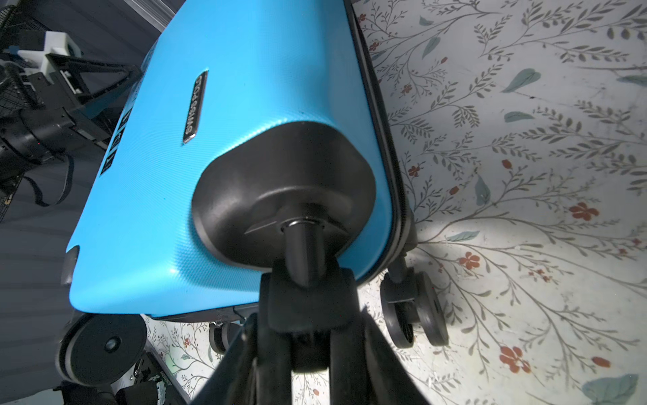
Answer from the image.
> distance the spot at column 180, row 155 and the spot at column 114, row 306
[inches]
About 4.0 in
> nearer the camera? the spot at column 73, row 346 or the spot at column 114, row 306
The spot at column 114, row 306
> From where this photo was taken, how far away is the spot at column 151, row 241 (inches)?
About 4.4 in
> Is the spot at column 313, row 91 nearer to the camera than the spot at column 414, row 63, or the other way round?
The spot at column 313, row 91
